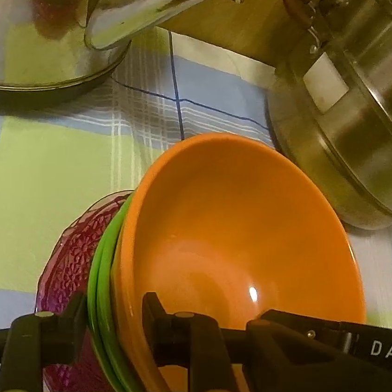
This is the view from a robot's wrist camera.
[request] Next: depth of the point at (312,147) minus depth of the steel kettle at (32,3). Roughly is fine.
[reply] roughly 168 millimeters
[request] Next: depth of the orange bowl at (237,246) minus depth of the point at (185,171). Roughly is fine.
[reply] roughly 44 millimeters
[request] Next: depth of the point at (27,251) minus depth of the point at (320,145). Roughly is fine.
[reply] roughly -120 millimeters
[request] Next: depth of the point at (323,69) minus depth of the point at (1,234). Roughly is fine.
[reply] roughly 98 millimeters
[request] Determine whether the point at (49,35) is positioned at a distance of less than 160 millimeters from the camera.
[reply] no
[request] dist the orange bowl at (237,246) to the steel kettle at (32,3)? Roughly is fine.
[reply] roughly 204 millimeters
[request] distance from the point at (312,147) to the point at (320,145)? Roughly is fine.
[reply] roughly 11 millimeters
